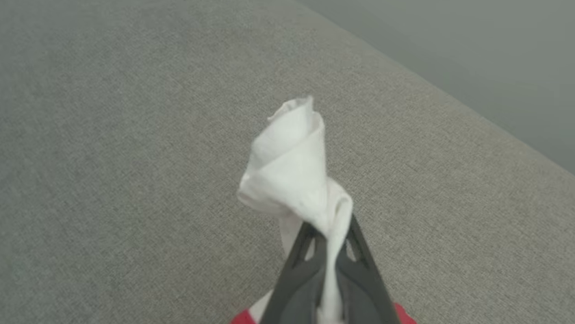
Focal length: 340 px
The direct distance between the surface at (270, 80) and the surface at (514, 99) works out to 36.1 centimeters.
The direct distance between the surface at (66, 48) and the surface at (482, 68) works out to 49.5 centimeters.
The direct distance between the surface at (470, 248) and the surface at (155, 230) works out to 21.0 centimeters.
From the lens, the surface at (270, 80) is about 30.1 centimeters away.
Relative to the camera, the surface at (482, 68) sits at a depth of 46.3 centimeters.
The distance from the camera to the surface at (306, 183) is 9.4 centimeters.
